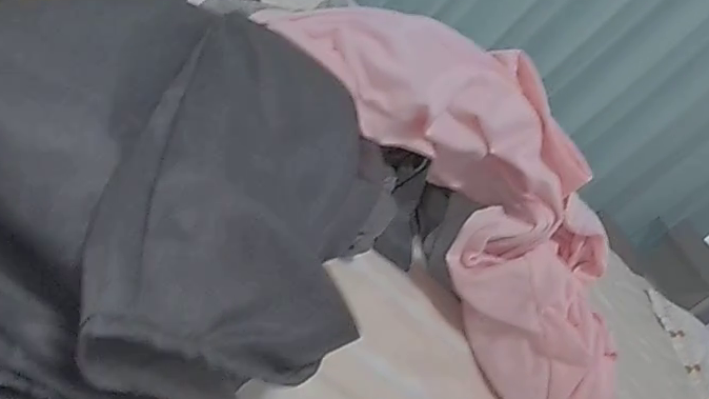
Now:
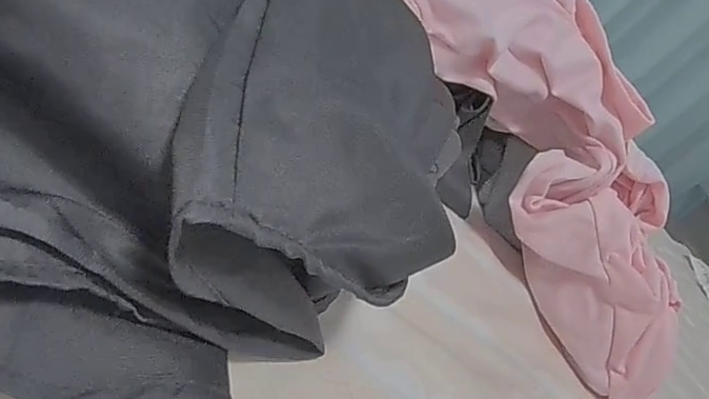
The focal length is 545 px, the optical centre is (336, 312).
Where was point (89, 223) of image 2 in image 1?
[15, 318]
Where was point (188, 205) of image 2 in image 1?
[92, 318]
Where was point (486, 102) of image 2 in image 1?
[424, 162]
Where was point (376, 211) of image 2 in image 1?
[274, 306]
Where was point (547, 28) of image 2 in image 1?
[485, 89]
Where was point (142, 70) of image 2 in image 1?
[59, 178]
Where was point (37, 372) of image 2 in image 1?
out of view
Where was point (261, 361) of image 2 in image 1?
out of view
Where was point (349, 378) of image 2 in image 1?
out of view
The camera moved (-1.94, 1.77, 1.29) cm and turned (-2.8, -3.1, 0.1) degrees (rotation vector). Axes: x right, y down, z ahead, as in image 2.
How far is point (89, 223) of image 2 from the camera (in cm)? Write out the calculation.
Same point in image 1: (15, 318)
Lens distortion: too large to triangulate
Depth by eye: about 13.3 cm
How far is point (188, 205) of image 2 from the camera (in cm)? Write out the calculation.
Same point in image 1: (92, 318)
Lens distortion: too large to triangulate
Depth by eye: about 11.0 cm
